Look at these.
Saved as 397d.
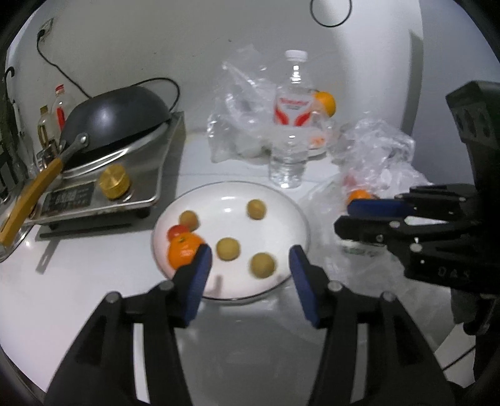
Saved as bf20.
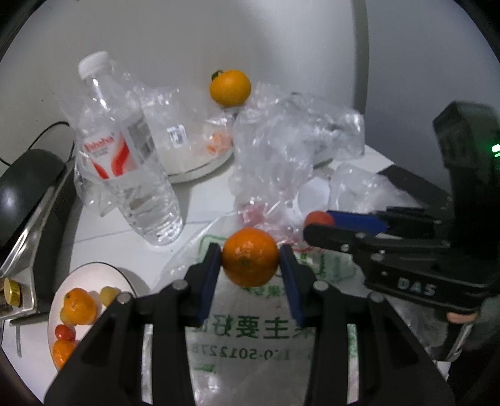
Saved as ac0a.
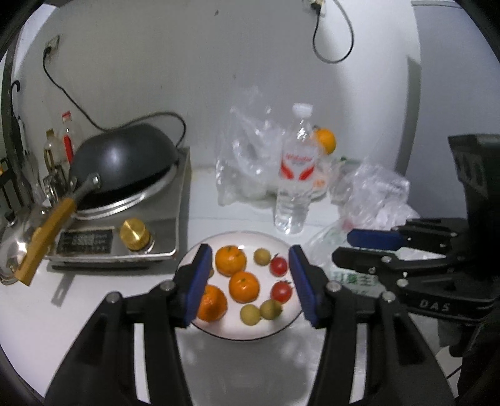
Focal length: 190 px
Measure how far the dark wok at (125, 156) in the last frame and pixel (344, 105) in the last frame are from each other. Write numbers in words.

seventy-two centimetres

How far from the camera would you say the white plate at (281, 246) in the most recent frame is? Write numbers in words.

twenty-eight centimetres

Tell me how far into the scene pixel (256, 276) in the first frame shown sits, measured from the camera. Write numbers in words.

eighteen centimetres

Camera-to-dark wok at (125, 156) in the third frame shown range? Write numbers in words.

thirty-one centimetres

